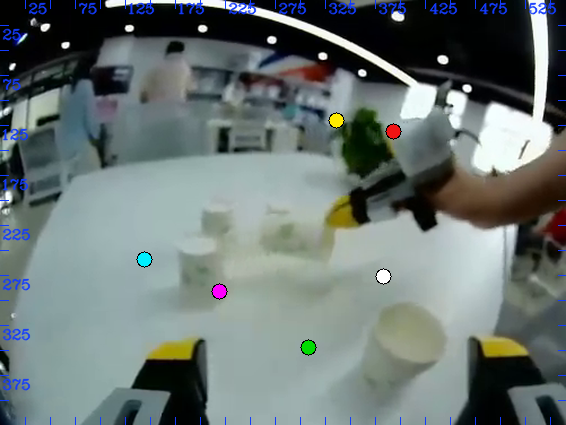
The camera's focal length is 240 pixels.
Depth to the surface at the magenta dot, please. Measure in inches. 11.7
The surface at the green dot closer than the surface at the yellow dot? Yes
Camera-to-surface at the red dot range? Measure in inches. 8.8
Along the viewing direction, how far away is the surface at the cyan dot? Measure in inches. 14.2
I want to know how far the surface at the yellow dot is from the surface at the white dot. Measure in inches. 245.2
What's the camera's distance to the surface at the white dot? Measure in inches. 15.2
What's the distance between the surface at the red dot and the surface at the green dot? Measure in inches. 10.2
